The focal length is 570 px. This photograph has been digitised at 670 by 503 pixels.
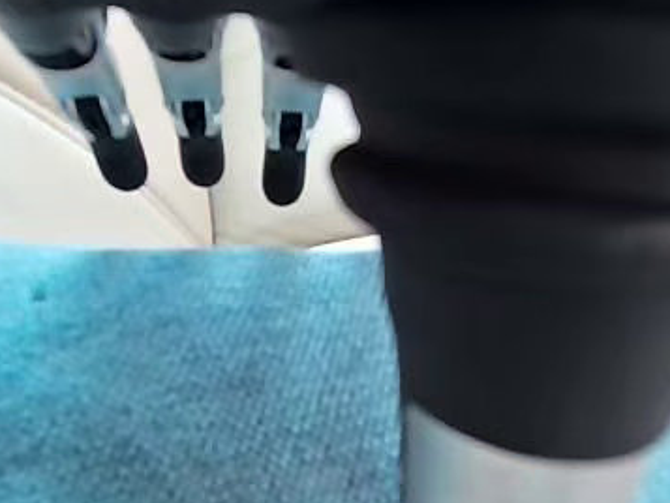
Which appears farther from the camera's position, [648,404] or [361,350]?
[361,350]

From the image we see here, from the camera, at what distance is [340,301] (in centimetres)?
13.6

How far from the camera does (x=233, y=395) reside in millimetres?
122

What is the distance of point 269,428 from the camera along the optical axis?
0.120 metres

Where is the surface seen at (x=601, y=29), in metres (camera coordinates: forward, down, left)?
(0.048, -0.017, -0.020)

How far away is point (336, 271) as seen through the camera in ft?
0.458

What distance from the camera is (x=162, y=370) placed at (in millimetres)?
123

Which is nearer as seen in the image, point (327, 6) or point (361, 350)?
point (327, 6)

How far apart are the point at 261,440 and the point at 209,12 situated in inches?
3.31

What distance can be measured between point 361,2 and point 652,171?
2.9cm

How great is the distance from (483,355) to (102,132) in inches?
4.81

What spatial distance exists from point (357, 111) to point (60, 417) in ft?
0.332

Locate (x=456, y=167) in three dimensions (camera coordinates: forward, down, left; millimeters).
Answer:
(53, -7, -11)

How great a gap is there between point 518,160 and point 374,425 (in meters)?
0.086

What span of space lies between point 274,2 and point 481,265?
0.120ft

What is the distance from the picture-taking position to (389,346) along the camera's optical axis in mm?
133

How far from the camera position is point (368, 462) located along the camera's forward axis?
4.68 inches

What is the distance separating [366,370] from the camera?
0.425 feet

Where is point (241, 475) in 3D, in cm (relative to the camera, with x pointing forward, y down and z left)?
(11.6, 4.8, 2.0)

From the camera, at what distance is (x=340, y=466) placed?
11.8 cm

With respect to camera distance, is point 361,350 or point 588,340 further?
point 361,350
